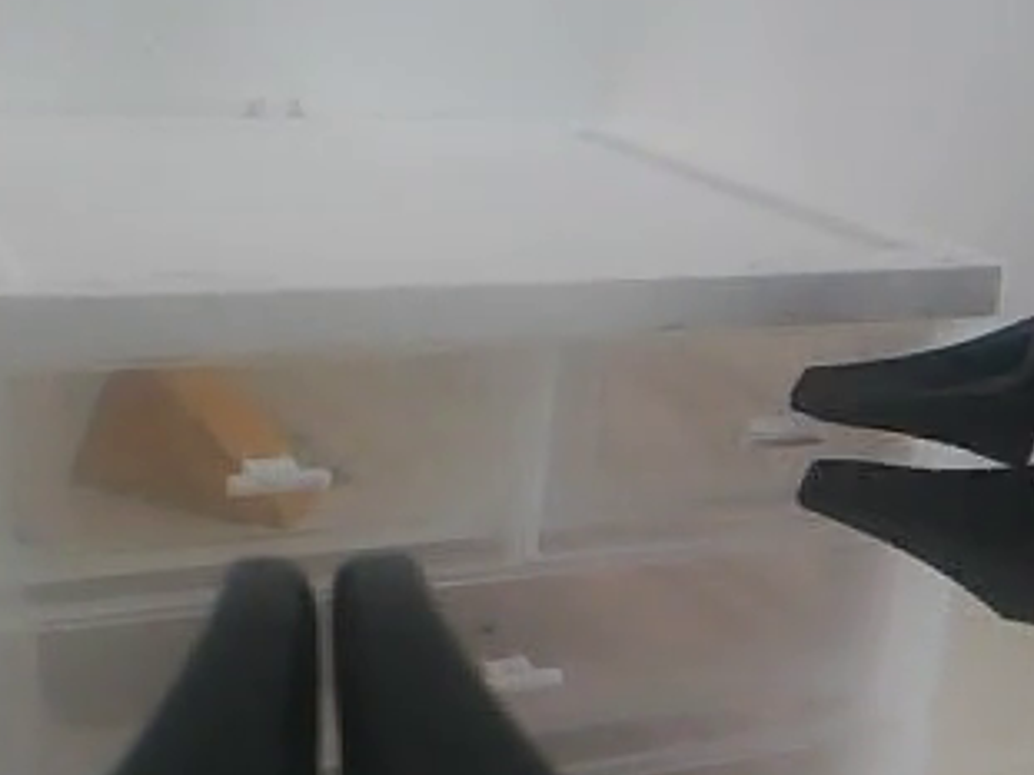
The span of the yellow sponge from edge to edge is 0.039 metres.
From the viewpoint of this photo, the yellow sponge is 0.441 metres away.
